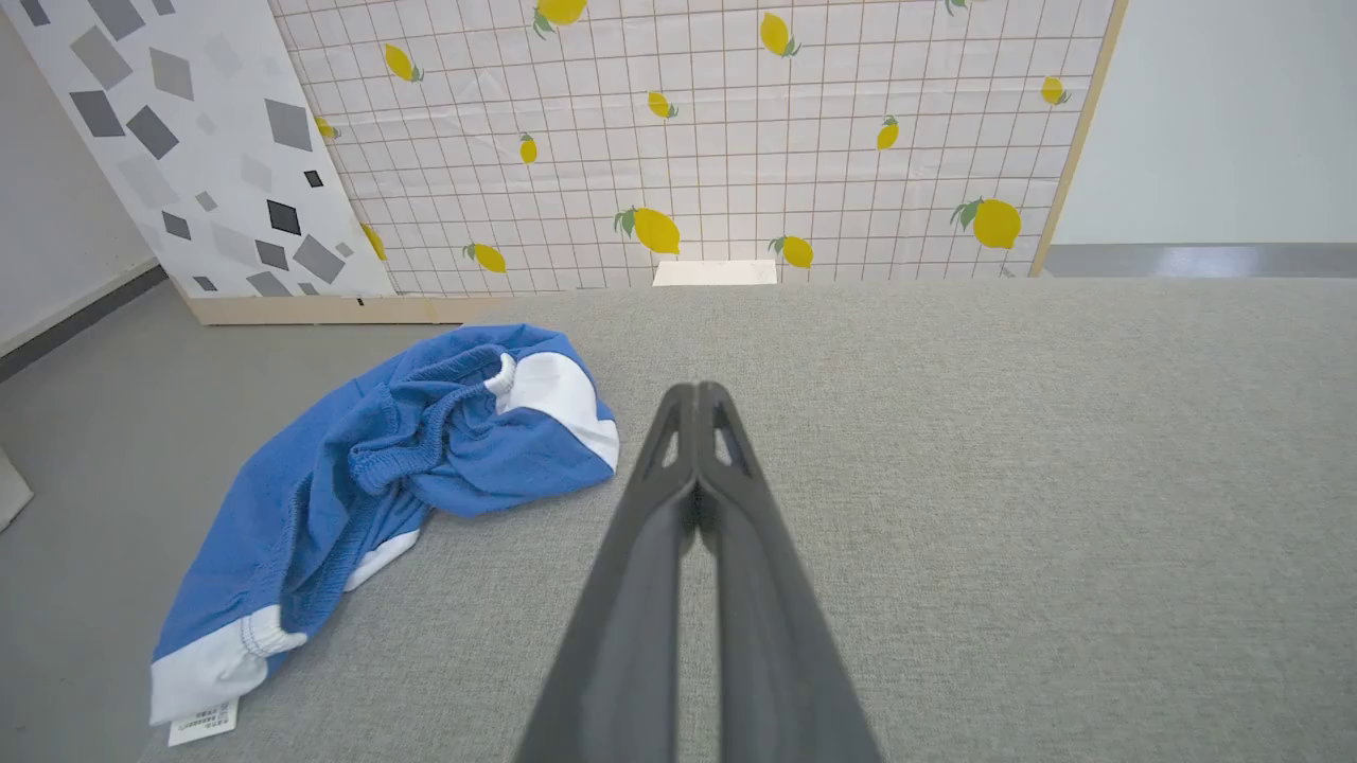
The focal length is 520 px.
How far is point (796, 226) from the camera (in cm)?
89.8
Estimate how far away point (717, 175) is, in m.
0.860
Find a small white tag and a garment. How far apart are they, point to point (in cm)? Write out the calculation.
Small white tag: at (214, 722), depth ≈ 20.6 cm
Garment: at (469, 430), depth ≈ 27.4 cm
Difference in the image plane ≈ 14.6 cm
Depth difference = 27.4 − 20.6 = 6.8 cm
Straight-line distance = √(difference in the image plane² + depth difference²) = √(14.6² + 6.8²) = 16.1 cm
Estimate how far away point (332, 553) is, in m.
0.243
